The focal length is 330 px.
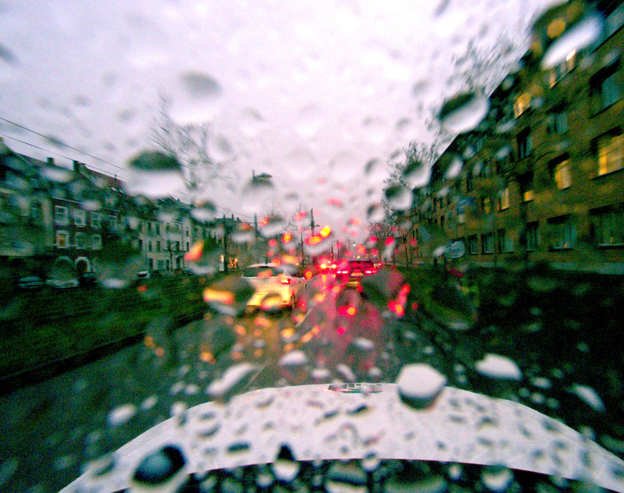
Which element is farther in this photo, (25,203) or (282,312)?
(25,203)

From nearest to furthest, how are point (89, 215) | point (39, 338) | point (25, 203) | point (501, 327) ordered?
point (501, 327)
point (39, 338)
point (25, 203)
point (89, 215)

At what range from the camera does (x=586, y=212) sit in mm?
16067

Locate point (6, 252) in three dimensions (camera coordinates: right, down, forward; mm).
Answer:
(-31884, 725, 39179)

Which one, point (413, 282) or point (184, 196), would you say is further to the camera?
point (413, 282)

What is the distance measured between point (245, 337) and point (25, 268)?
1744 inches

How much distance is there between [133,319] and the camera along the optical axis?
353 inches

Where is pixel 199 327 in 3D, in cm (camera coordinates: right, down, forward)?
(-282, 206, 887)

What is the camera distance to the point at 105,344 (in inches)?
255

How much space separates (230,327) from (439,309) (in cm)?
561

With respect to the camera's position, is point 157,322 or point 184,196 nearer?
point 157,322

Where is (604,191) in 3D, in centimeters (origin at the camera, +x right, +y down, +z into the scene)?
(1450, -269, 1476)

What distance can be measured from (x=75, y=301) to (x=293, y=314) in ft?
46.0

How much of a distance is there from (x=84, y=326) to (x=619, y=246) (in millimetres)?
20421

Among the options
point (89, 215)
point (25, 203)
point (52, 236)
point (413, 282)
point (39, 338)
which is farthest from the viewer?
point (89, 215)

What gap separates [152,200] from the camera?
69.6 meters

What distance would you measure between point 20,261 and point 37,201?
7.51 metres

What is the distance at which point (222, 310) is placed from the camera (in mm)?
9283

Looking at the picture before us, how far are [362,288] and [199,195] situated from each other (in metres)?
7.08

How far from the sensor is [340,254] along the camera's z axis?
1305 centimetres

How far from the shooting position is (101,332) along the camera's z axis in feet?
24.5

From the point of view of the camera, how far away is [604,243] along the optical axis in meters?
15.3

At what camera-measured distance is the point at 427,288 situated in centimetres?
1390
